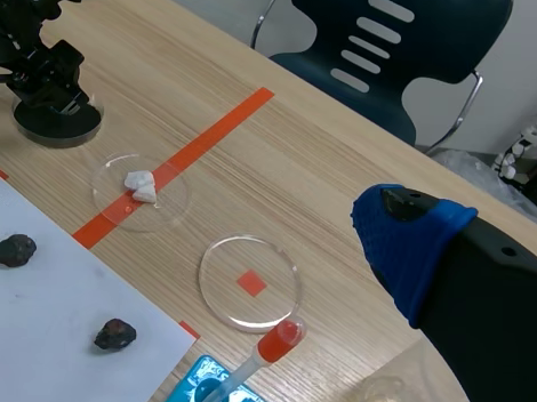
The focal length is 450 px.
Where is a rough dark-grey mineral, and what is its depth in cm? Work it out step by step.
Location: (13, 251)
Edge pixels: (15, 234), (15, 266)
Apparent size = 266 - 234 = 32 px
Actual size ~ 2.4 cm
Depth = focal length * actual size / apparent size = 450 * 2.4 / 32 = 33.8 cm
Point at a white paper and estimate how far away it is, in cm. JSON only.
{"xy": [2, 379], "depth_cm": 29.4}
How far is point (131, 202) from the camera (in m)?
0.41
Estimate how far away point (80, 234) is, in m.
0.38
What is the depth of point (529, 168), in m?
1.86
